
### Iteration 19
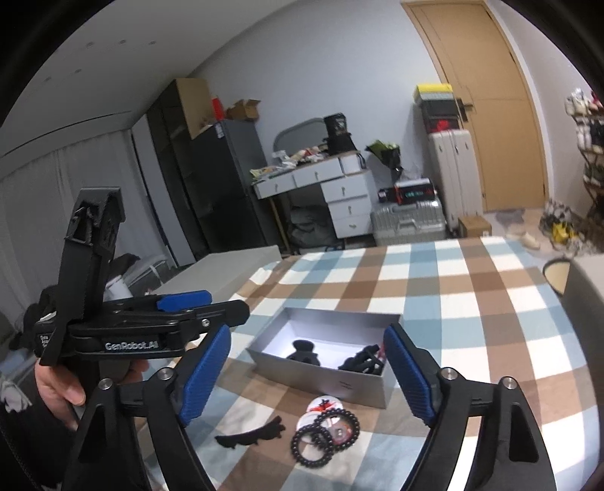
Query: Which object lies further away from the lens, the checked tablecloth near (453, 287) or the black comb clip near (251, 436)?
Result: The checked tablecloth
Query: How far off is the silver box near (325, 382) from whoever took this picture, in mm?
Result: About 232 millimeters

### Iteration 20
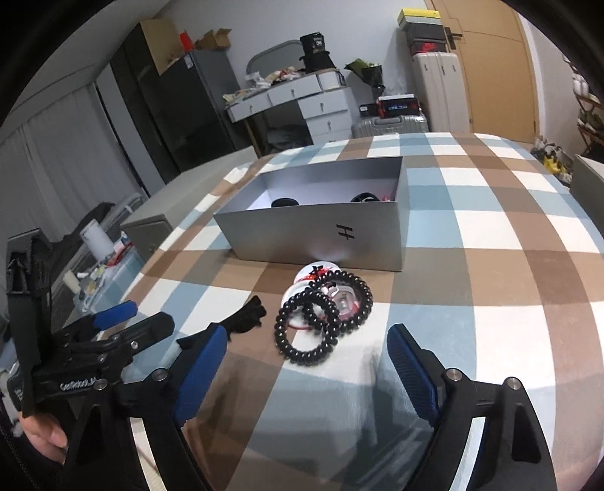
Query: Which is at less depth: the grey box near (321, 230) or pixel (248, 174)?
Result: The grey box near (321, 230)
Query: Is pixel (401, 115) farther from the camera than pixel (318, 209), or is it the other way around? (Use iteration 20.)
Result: Pixel (401, 115)
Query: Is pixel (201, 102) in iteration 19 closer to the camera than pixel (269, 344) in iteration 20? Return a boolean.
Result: False
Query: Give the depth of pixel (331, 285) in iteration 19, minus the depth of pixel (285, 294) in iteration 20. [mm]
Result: 318 millimeters
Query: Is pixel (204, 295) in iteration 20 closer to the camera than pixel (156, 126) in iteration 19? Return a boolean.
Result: True
